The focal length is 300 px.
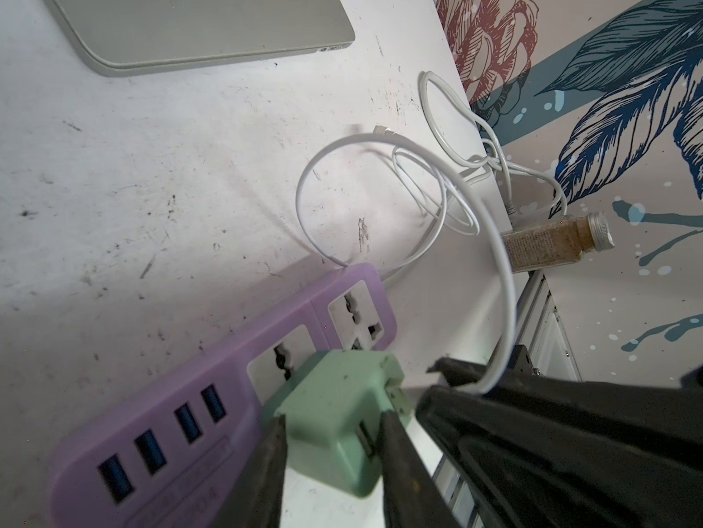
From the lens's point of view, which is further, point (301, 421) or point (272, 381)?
point (272, 381)

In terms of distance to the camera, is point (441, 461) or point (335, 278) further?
point (441, 461)

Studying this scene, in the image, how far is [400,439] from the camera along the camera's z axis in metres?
0.082

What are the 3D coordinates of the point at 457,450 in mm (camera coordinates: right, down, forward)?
(31, 53, 93)

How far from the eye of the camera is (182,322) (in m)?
0.127

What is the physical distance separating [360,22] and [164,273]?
29.6 cm

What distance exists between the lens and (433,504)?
6.4 cm

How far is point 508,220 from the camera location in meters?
0.493

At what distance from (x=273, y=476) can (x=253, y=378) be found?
46 mm

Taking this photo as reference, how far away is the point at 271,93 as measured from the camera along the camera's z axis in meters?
0.190

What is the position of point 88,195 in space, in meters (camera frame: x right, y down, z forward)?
(-0.106, -0.026, 0.110)

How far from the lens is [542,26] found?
0.458 metres

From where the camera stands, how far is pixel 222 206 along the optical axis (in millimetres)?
151

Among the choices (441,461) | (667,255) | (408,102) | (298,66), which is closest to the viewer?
(298,66)

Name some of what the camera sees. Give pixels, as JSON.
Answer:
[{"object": "lilac plastic power strip", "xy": [201, 366]}]

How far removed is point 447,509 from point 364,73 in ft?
1.001

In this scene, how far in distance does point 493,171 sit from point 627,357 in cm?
36.9

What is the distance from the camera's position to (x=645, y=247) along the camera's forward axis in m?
0.476
